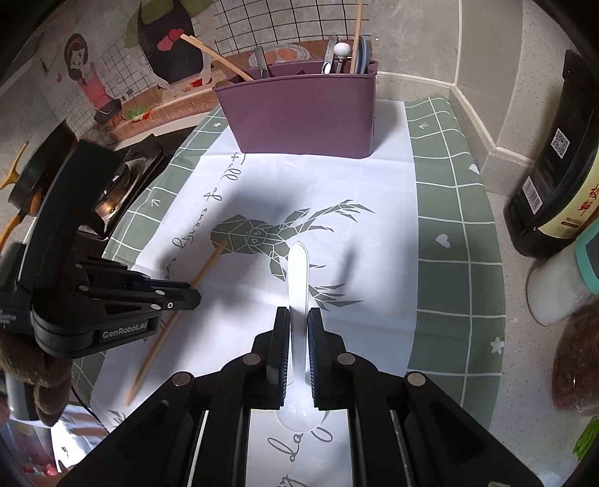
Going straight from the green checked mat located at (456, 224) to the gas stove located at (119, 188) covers 496 mm.
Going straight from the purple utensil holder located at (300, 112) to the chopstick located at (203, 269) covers 191 mm.
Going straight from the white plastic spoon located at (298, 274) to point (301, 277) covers 2 mm.
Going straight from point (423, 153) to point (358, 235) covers 152 mm.
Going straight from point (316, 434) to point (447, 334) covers 120 mm.
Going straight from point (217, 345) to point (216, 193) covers 180 mm.
